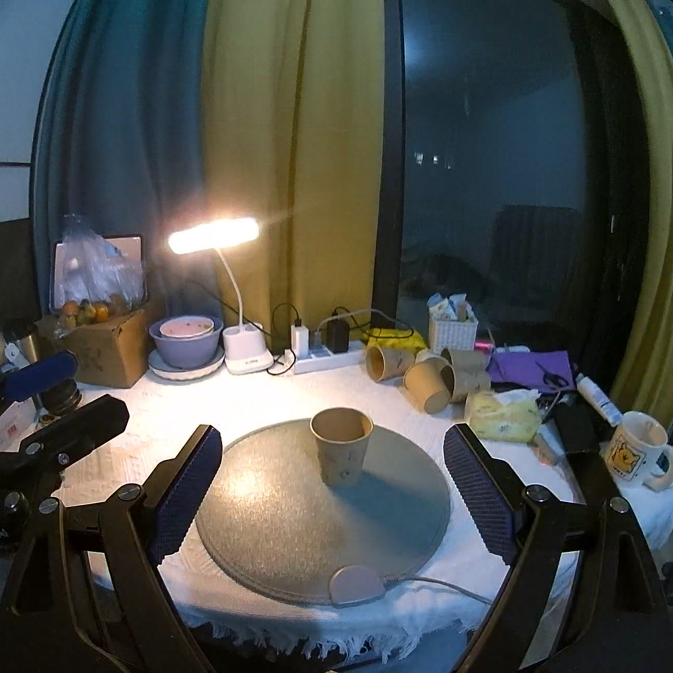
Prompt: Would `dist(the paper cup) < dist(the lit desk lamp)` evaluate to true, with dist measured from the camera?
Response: yes

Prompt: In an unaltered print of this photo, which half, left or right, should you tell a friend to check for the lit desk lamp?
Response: left

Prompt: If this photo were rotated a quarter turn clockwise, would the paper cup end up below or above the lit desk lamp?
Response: below

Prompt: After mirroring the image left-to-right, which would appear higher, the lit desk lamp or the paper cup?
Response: the lit desk lamp

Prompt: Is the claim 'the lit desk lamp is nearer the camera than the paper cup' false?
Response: yes

